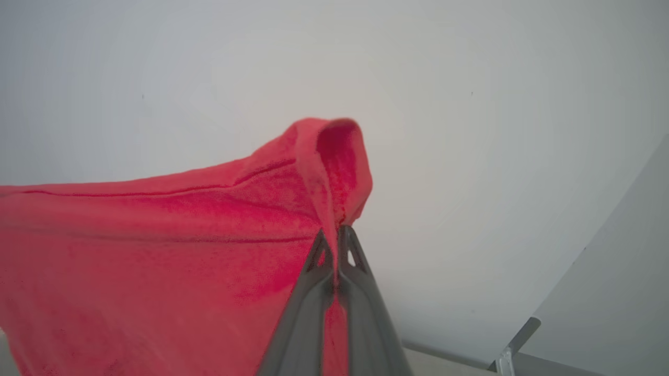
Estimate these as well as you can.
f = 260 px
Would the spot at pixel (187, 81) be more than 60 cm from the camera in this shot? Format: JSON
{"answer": false}
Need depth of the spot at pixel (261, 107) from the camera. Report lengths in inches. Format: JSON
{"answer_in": 15.5}
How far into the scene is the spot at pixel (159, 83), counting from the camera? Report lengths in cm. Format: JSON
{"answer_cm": 40.6}
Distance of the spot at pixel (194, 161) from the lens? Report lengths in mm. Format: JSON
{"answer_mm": 468}
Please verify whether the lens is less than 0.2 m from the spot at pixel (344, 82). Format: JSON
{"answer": false}
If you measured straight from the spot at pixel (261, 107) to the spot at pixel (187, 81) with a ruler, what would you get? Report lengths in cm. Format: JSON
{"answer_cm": 12.3}
